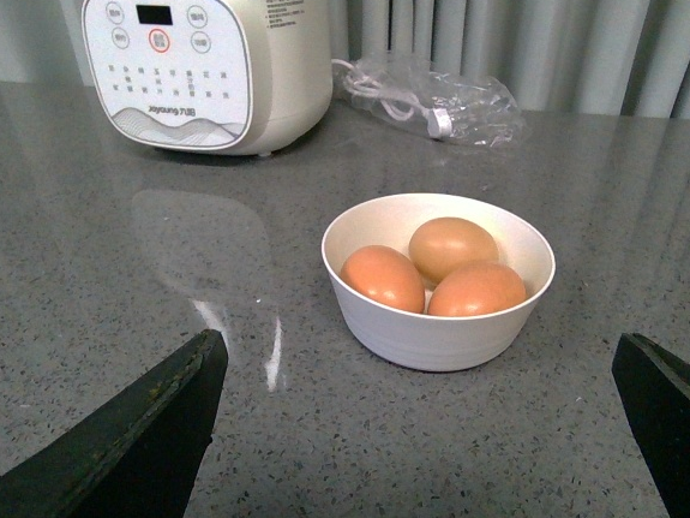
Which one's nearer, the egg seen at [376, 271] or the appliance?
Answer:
The egg
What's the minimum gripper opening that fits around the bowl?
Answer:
0.106 m
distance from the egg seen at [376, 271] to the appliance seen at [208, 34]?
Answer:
0.261 m
